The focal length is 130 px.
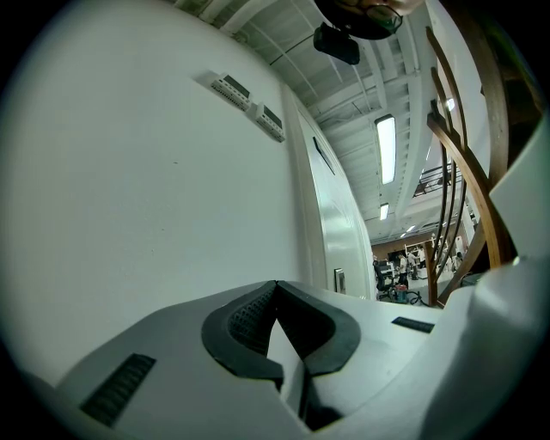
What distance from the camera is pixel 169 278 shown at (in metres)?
0.080

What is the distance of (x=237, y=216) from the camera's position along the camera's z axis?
148 mm

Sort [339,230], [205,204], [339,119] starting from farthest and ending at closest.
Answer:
1. [339,119]
2. [339,230]
3. [205,204]

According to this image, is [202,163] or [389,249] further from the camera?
[389,249]

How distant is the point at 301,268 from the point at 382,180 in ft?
7.581

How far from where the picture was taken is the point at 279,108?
0.388 m

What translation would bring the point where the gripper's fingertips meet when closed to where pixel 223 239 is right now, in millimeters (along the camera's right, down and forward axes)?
(-61, -33, 17)

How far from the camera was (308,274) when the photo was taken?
23.5 cm

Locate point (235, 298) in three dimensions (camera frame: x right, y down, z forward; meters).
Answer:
(-0.026, 0.052, 0.075)

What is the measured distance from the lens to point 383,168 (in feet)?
4.676

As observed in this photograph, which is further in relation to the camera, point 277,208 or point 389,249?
point 389,249

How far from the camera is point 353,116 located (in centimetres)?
100.8

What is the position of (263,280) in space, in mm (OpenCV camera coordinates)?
(-15, 76, 151)

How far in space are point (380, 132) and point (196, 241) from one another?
1.672 metres

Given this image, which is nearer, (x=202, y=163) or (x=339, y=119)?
(x=202, y=163)

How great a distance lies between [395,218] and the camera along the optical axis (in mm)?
3729

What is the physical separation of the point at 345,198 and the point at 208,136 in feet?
3.401

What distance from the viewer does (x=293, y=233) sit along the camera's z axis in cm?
23.1

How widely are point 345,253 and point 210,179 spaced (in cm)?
57.9

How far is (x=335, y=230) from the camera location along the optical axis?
1.546 ft

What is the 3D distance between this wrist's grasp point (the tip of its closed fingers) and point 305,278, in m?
0.136

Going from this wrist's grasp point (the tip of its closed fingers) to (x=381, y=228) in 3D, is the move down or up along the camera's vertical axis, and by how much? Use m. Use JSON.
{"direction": "down", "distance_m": 0.298}

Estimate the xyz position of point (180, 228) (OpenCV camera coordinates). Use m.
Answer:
(-0.081, 0.008, 0.097)

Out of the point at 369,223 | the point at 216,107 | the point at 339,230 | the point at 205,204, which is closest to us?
the point at 205,204

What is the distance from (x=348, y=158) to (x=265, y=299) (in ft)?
7.379

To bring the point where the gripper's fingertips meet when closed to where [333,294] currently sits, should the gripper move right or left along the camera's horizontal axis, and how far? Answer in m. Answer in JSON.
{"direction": "right", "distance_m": 0.033}

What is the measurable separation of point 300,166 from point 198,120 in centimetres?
26.1
